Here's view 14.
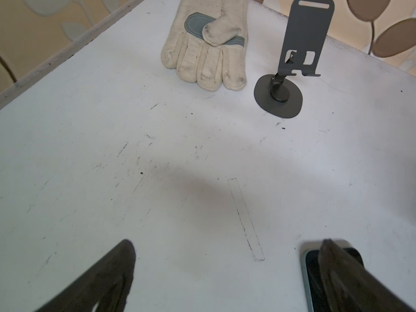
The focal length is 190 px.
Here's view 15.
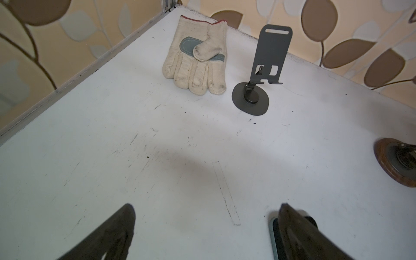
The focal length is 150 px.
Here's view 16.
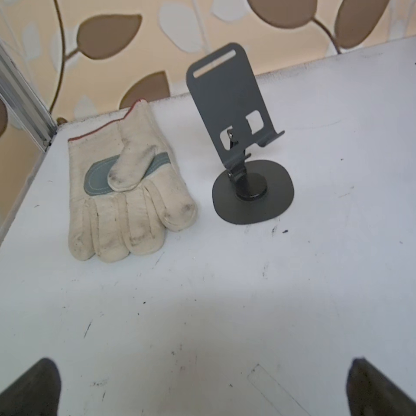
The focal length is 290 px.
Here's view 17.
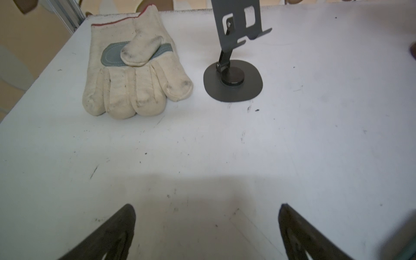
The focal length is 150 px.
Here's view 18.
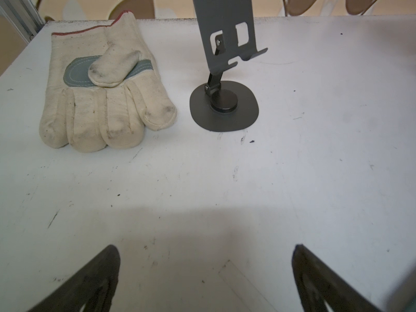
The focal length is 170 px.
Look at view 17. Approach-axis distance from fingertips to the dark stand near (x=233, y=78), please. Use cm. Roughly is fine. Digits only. 14
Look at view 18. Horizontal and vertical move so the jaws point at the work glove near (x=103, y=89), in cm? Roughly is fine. 12 left, 6 up
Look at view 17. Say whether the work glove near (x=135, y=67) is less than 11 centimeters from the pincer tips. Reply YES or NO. NO
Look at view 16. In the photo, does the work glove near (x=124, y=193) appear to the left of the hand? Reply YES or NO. YES
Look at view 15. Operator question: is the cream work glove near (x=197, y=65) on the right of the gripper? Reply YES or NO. NO
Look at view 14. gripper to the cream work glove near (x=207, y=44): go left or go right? left
